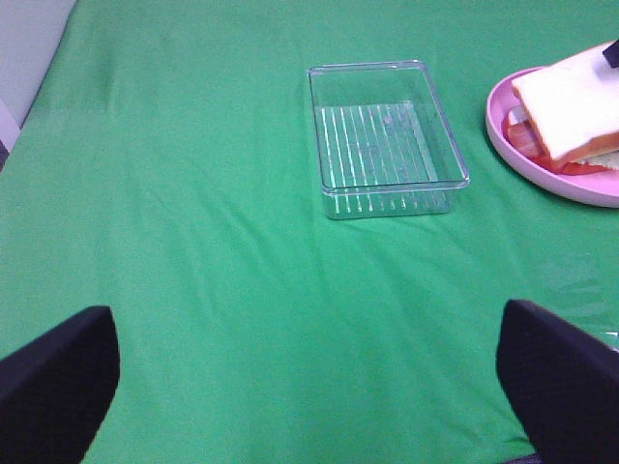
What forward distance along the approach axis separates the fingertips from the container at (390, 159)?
That'd be 39.2 cm.
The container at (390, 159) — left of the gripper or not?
No.
